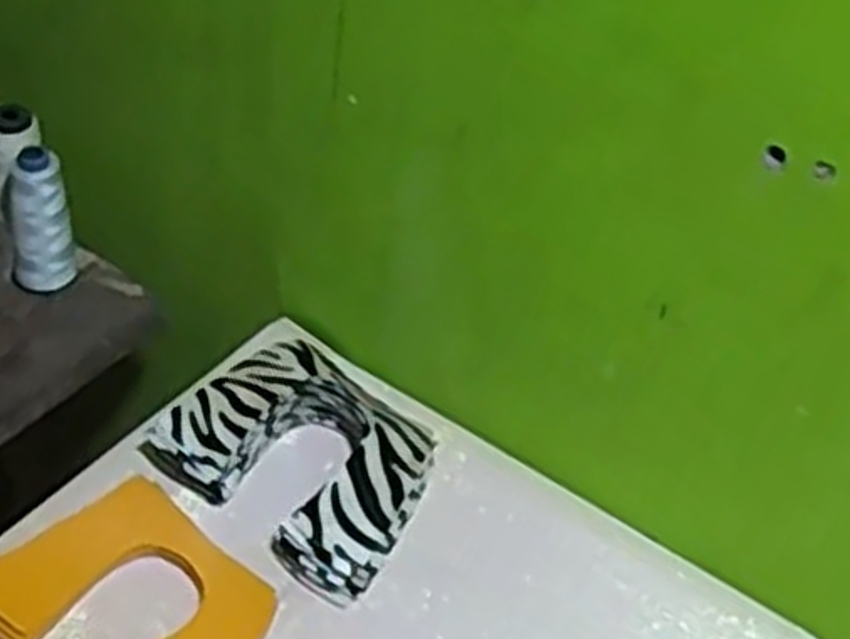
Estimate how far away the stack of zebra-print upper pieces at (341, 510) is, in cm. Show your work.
Edges: (172, 404), (383, 567)
Physical size: about 16.8 cm
Size in the image = sqrt((383 - 172)^2 + (567 - 404)^2) = 267 px
Focal length: about 1220 px
Distance from the camera = focal length * physical size / size in the image = 1220 * 16.8 / 267 = 76.8 cm
